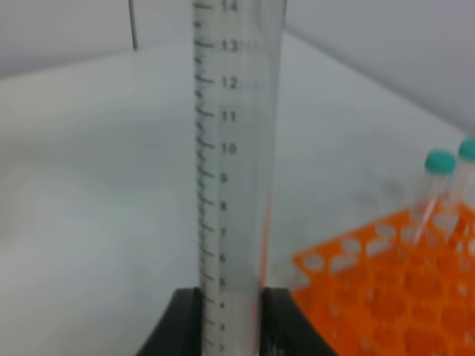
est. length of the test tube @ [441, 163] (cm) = 8.0
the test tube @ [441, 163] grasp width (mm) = 19
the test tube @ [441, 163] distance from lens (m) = 0.367
